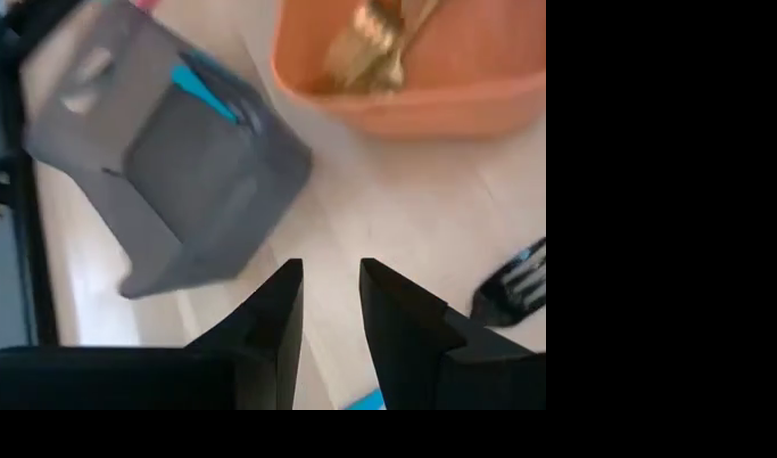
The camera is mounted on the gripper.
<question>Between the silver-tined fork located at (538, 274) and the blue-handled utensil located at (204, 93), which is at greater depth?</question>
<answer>blue-handled utensil</answer>
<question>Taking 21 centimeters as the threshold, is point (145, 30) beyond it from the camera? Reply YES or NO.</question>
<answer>YES</answer>
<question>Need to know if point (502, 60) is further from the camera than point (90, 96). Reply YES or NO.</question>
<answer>NO</answer>
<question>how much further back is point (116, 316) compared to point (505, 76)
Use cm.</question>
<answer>12.2</answer>
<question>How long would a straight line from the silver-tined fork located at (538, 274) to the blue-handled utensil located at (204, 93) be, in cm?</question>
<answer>27.0</answer>
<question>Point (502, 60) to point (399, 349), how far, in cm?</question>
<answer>20.6</answer>
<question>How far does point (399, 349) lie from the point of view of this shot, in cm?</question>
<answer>7.3</answer>
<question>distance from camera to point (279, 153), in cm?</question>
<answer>21.1</answer>
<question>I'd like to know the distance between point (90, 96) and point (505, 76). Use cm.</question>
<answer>30.2</answer>
